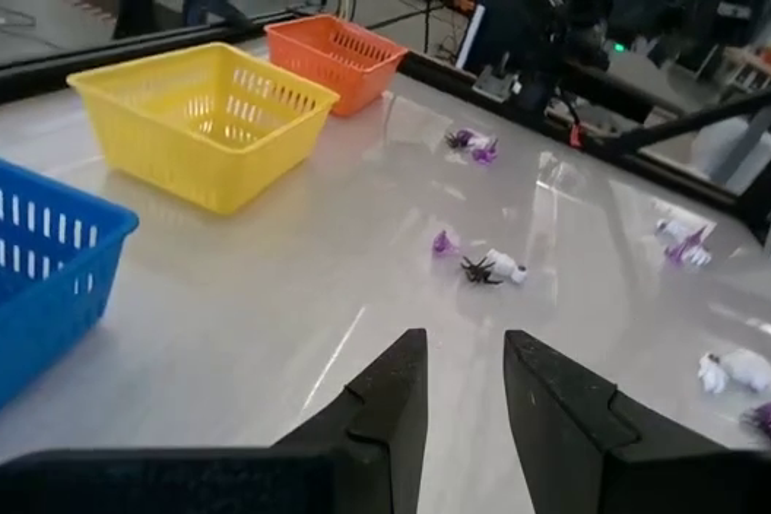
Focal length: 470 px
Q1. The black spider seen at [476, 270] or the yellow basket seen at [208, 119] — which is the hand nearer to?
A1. The black spider

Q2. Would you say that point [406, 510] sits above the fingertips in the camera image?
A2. No

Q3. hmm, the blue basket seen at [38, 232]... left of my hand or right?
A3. Left

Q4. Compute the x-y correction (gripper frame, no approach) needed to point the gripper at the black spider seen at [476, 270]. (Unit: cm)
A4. 2.8 centimetres right and 6.8 centimetres down

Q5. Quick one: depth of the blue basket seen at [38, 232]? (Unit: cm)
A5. ~21.0 centimetres

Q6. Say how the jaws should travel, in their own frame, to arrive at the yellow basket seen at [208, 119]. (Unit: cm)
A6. 19.4 centimetres left, 3.8 centimetres up and 31.8 centimetres forward

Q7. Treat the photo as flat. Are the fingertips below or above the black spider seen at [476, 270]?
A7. Below

